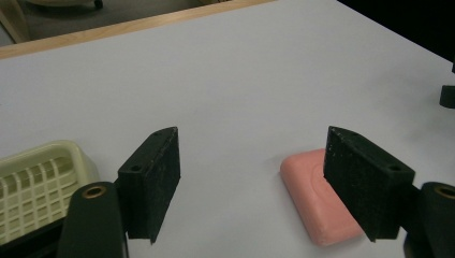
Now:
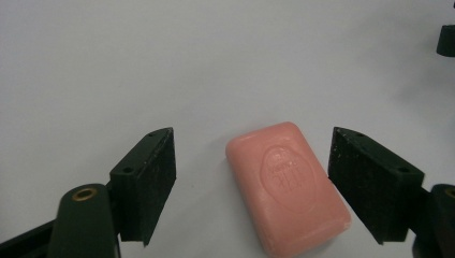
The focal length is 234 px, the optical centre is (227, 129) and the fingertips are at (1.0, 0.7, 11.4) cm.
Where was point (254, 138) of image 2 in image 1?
[306, 156]
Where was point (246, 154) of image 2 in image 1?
[299, 167]
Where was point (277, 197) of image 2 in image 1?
[324, 198]
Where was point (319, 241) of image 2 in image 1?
[355, 233]
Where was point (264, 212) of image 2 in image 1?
[315, 208]
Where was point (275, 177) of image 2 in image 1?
[322, 185]
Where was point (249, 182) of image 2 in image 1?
[303, 187]
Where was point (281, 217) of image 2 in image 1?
[328, 212]
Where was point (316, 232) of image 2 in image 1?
[353, 225]
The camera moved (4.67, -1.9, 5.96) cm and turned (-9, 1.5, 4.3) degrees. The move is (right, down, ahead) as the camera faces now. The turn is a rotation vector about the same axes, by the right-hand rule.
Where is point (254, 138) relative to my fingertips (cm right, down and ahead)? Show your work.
In image 1: (306, 156)
Lens distortion: small
With the camera's turn undone = (306, 156) rotated by (9, -1.5, -4.3) degrees = (299, 113)
Disparity in x = 299 - 254 = 45 px
Pixels from centre = 299 - 227 = 72 px
Depth = (focal length · move right - pixels from centre · move ahead) / disparity = (234 · 4.67 - 72 · 5.96) / 45 = (1092.78 - 429.12) / 45 = 663.66 / 45 = 14.7 cm
Right of the camera = (x - centre x) · depth / focal length = (254 - 227) · 14.7 / 234 = 1.7 cm
Down from the camera = (y - centre y) · depth / focal length = (138 - 129) · 14.7 / 234 = 0.6 cm
From the fingertips = (right, down, depth) - fingertips = (1.7, 0.6, 14.7) - (1.0, 0.7, 11.4) = (0.7, -0.1, 3.3) cm
Between the fingers? no
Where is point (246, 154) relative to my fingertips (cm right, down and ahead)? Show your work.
In image 1: (299, 167)
Lens distortion: small
With the camera's turn undone = (299, 167) rotated by (9, -1.5, -4.3) degrees = (293, 125)
Disparity in x = 293 - 246 = 47 px
Pixels from centre = 293 - 227 = 66 px
Depth = (focal length · move right - pixels from centre · move ahead) / disparity = (234 · 4.67 - 66 · 5.96) / 47 = (1092.78 - 393.36) / 47 = 699.42 / 47 = 14.9 cm
Right of the camera = (x - centre x) · depth / focal length = (246 - 227) · 14.9 / 234 = 1.2 cm
Down from the camera = (y - centre y) · depth / focal length = (154 - 129) · 14.9 / 234 = 1.6 cm
From the fingertips = (right, down, depth) - fingertips = (1.2, 1.6, 14.9) - (1.0, 0.7, 11.4) = (0.2, 0.9, 3.5) cm
Between the fingers? no
